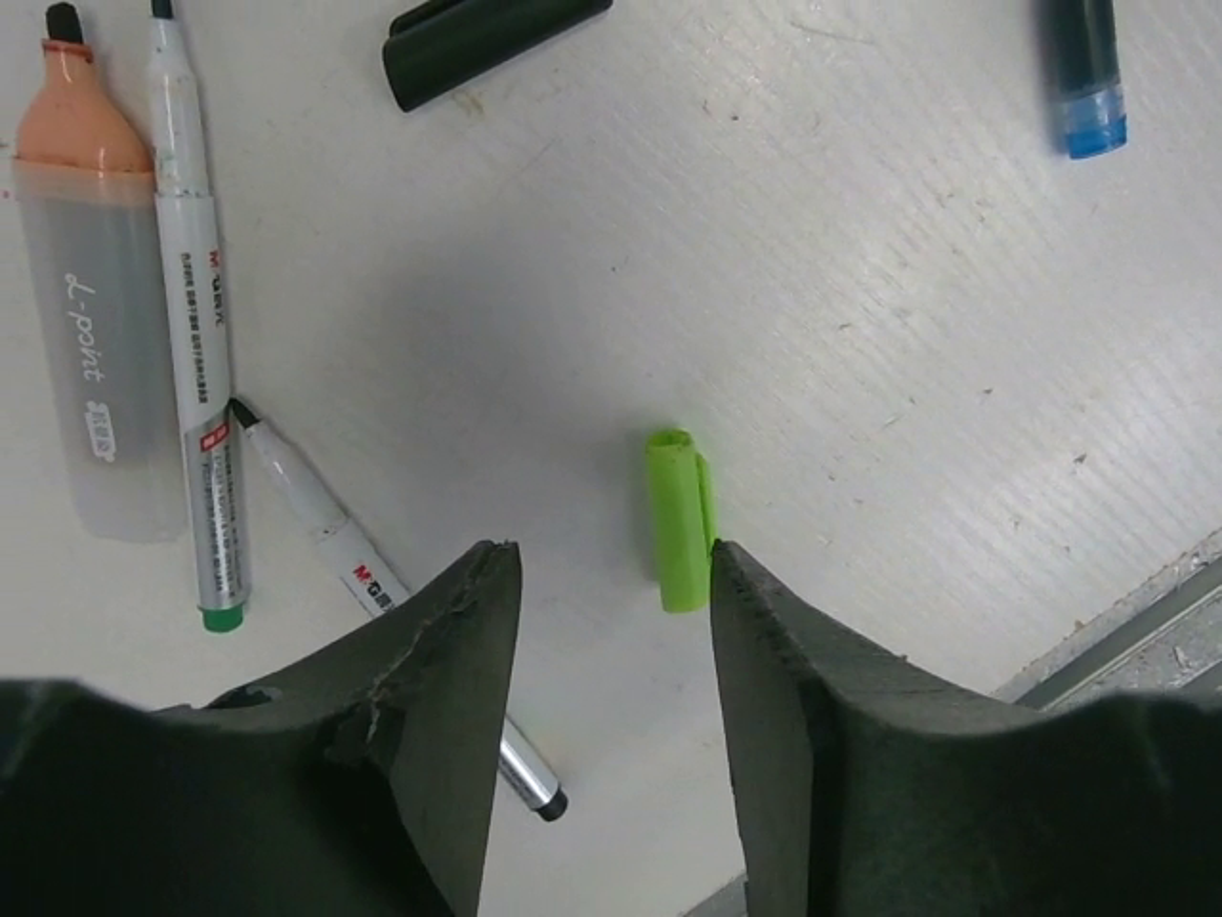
<question>If a person has spotted the black cap near [443, 42], is looking leftward in the picture the right advice for finding the light green pen cap near [680, 482]?</question>
<answer>no</answer>
<question>If a tool must reach the light green pen cap near [680, 482] from the side not facing the black cap near [443, 42], is that left or right, from the camera's view?</question>
<answer>right</answer>
